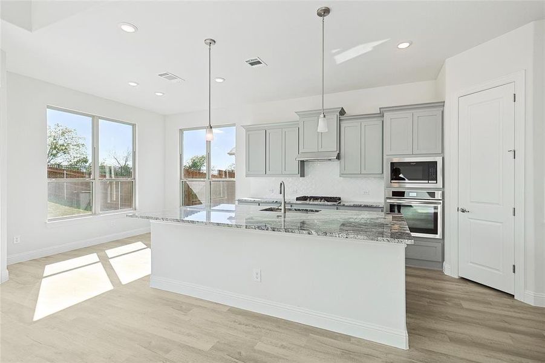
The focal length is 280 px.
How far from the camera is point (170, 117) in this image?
22.6 feet

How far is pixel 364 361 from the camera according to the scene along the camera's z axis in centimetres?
195

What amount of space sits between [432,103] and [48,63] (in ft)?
17.4

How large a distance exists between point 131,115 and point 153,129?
645 millimetres

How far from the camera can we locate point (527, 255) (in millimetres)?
2889

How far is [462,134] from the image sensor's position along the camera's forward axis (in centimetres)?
349

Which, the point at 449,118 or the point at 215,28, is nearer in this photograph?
the point at 215,28

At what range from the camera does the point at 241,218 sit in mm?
2598

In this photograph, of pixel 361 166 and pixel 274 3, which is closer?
pixel 274 3

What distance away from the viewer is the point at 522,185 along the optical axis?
9.53 ft

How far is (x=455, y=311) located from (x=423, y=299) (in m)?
0.32

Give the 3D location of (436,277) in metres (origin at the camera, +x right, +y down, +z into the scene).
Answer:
(2.13, 1.25, 3.62)

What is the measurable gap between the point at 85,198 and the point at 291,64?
4512 millimetres

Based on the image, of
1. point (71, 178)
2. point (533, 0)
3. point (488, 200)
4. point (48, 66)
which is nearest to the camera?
point (533, 0)

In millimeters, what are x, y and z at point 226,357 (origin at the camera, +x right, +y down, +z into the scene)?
(-332, 1272, 2006)

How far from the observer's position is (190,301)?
2896 millimetres

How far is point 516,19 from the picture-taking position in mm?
2752

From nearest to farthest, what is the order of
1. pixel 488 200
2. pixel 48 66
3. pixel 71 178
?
pixel 488 200 < pixel 48 66 < pixel 71 178

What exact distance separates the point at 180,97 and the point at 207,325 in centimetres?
432

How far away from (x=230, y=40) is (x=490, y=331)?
12.3 ft

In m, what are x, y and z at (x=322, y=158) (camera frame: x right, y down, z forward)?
(0.86, -0.39, 4.76)

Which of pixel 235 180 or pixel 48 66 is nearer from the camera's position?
pixel 48 66

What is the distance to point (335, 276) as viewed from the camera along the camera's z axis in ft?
7.70
